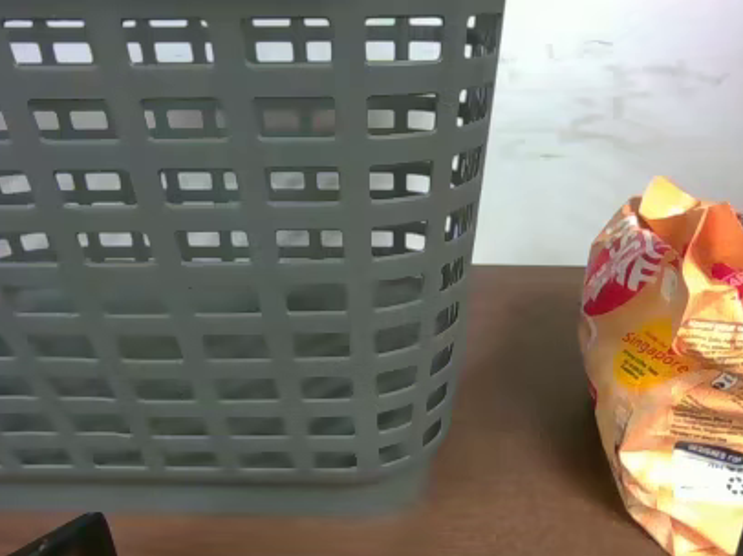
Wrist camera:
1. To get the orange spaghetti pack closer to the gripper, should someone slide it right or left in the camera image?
left
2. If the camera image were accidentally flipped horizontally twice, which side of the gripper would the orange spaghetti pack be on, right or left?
right
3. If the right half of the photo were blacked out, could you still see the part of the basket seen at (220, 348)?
yes
